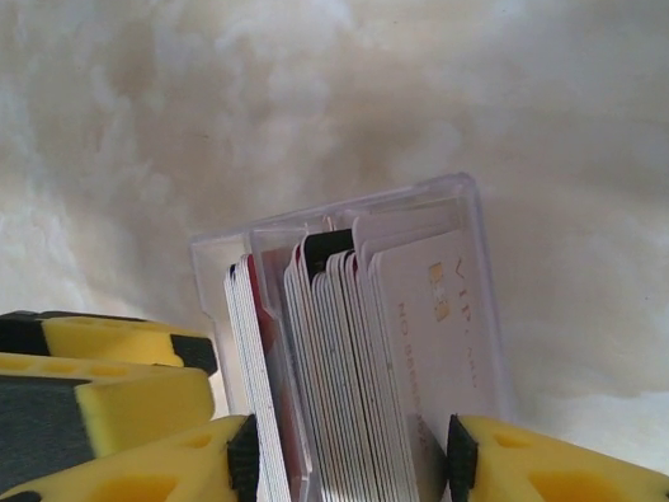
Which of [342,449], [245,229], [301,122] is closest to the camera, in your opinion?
[342,449]

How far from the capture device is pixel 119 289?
0.846ft

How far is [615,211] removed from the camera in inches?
5.23

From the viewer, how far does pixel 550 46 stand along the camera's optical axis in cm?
13.7

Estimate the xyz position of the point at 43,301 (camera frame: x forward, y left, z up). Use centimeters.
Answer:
(30.2, 17.3, -3.0)

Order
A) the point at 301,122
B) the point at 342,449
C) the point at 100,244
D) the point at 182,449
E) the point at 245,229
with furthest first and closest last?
the point at 100,244 > the point at 245,229 > the point at 301,122 > the point at 342,449 > the point at 182,449

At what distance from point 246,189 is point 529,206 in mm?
110

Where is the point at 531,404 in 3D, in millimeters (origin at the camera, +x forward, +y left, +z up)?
(151, -61, -47)

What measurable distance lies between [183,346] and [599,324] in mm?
146

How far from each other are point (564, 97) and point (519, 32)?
0.023 meters

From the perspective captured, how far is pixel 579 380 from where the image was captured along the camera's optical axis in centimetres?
14.3

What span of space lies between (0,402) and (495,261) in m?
0.137

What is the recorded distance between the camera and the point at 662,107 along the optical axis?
0.407 feet

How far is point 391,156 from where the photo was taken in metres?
0.167

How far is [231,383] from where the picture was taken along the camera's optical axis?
0.221 metres

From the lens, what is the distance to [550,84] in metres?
0.138

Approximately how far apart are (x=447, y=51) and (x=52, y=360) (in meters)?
0.148

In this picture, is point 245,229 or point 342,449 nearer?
point 342,449

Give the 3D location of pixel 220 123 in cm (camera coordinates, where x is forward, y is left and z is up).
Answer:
(20.7, 4.7, 5.2)

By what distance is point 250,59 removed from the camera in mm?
195

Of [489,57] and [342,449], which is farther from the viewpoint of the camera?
[489,57]

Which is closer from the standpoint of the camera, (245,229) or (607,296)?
(607,296)

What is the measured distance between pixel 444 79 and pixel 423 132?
17 mm
